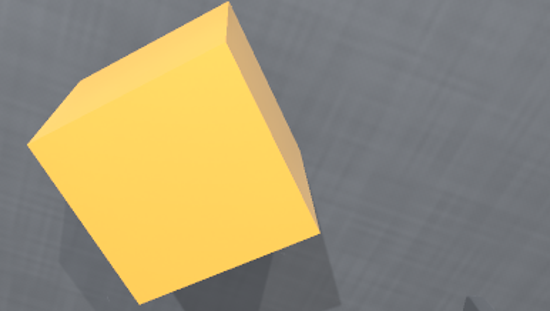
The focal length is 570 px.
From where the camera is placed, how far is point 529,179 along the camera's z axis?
7.08 inches

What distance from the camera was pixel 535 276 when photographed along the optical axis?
19.4cm

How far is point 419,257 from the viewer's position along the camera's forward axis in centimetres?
18.9

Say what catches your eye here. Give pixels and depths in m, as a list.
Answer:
- block (180, 159): 0.119 m

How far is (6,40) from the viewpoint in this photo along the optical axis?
0.152 meters

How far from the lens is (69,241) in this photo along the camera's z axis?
17.9 centimetres

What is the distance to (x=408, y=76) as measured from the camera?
16.5 centimetres

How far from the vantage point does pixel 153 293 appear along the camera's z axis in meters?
0.132

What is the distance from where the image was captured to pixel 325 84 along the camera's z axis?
16.4 cm
